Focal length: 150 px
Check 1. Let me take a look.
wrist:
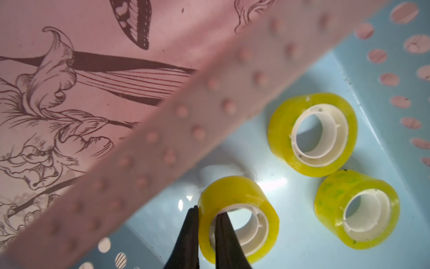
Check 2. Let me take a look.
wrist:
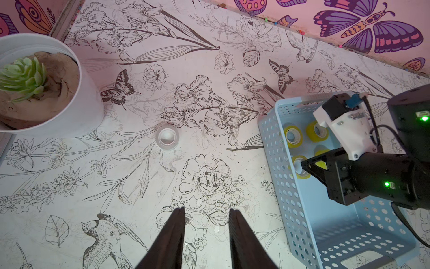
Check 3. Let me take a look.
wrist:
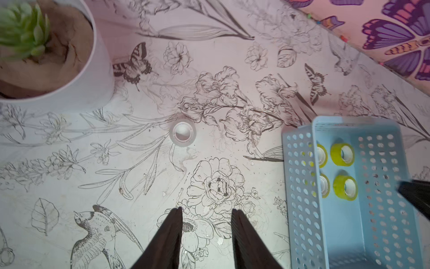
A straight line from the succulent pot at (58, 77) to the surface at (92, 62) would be 0.045 meters long.
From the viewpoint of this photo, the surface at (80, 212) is 0.228 meters away.
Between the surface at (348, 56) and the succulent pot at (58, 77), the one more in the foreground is the succulent pot at (58, 77).
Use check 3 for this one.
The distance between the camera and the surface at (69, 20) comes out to 0.175 meters.
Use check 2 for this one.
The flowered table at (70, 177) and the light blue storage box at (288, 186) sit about 0.397 meters from each other.
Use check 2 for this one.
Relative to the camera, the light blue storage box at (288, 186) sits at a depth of 0.279 meters.
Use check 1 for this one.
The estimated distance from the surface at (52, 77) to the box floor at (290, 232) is 0.207 meters.
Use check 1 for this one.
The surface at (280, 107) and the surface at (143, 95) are 0.094 meters apart.
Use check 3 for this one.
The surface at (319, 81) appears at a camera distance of 0.367 meters.
